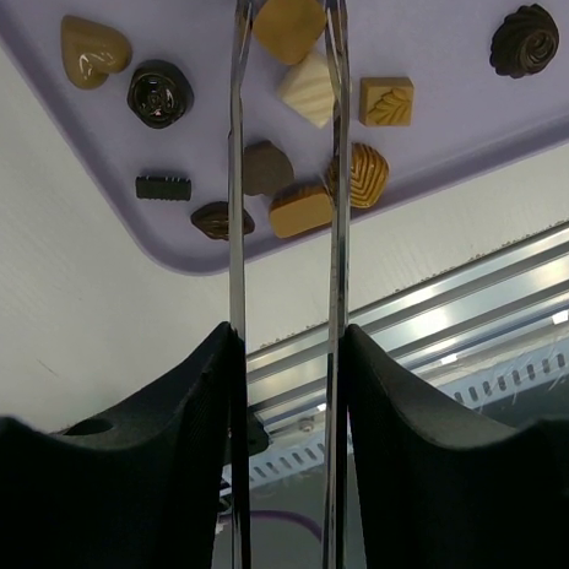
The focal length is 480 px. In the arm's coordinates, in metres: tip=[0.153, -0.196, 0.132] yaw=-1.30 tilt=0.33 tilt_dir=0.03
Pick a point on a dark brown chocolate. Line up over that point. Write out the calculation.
Dark brown chocolate: at (525, 42)
Spot straight below the gripper: (272, 200)
Offset right in the picture ~ 0.110 m
Offset up in the picture ~ 0.072 m
Picture right, in the arm's axes = (cos(yaw), sin(yaw)) = (cos(-1.30), sin(-1.30)) = (0.267, -0.964)
Picture up, in the arm's axes = (-sin(yaw), cos(yaw)) = (0.964, 0.267)
Move = offset right * picture right + offset up * picture up = 0.110 * (0.267, -0.964) + 0.072 * (0.964, 0.267) = (0.099, -0.087) m
Target = tip + move = (0.153, -0.196) + (0.099, -0.087) = (0.252, -0.283) m
Length of the move = sqrt(0.099**2 + (-0.087)**2) = 0.132 m
Lined up already (within 0.02 m)? 0.132 >= 0.02, so no
